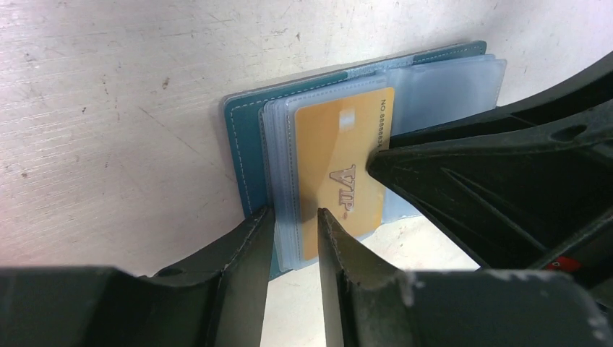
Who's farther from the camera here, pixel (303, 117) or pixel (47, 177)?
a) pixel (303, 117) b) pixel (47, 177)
a
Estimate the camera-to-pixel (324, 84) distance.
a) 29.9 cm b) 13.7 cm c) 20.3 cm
b
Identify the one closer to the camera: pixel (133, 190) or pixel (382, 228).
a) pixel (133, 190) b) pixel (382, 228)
a
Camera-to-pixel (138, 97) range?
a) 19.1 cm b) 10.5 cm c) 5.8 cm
b
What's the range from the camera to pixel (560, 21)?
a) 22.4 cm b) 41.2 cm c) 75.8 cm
a
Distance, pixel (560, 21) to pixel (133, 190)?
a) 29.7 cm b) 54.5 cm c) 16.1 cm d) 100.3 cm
a
